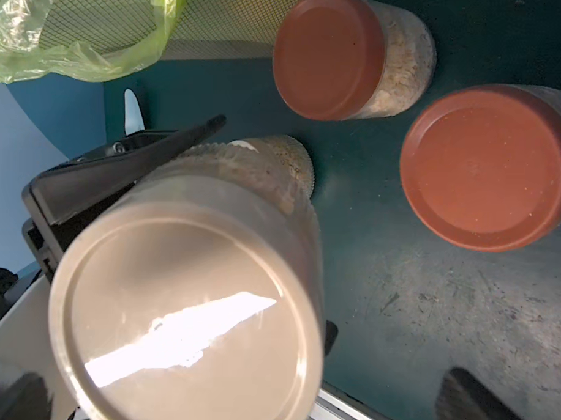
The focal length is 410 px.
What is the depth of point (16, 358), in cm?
14.0
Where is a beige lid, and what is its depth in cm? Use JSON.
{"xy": [185, 323], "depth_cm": 10.8}
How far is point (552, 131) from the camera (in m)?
0.189
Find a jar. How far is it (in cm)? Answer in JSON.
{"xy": [352, 47], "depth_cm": 26.4}
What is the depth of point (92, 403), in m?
0.117
